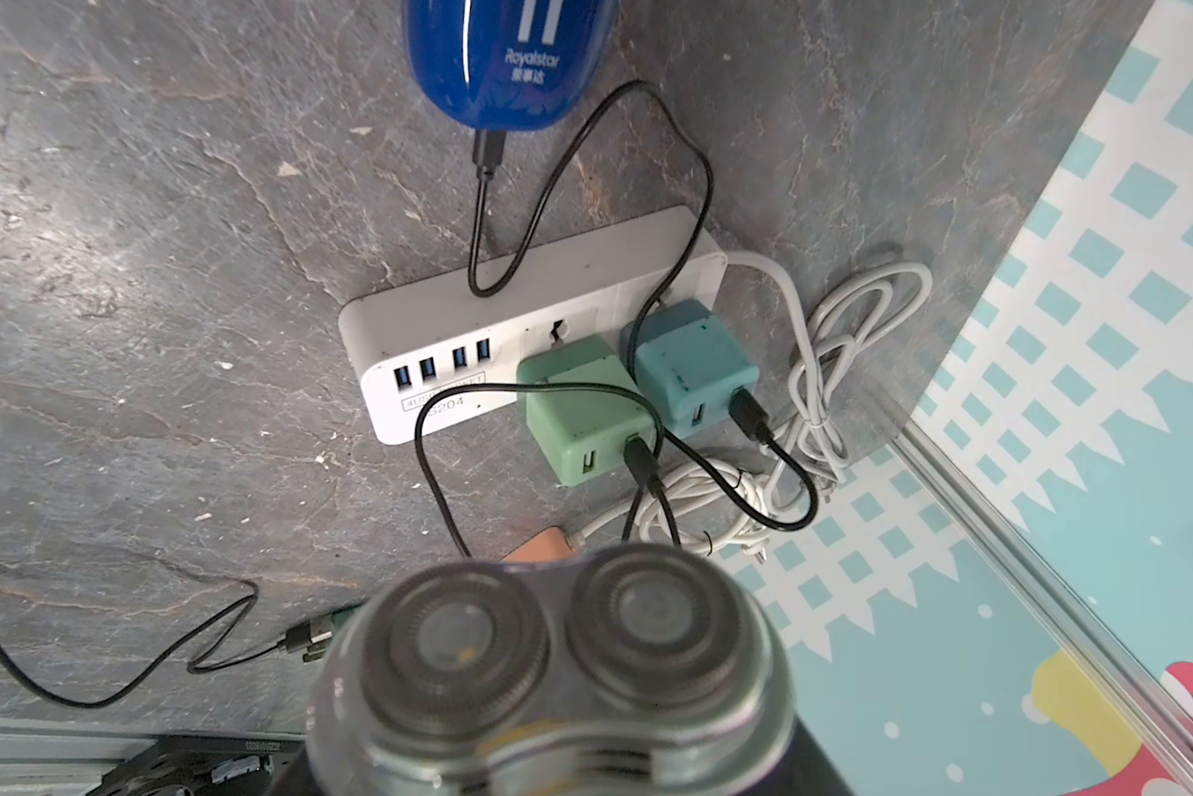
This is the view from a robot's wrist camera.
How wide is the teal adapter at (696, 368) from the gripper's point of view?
0.043 meters.
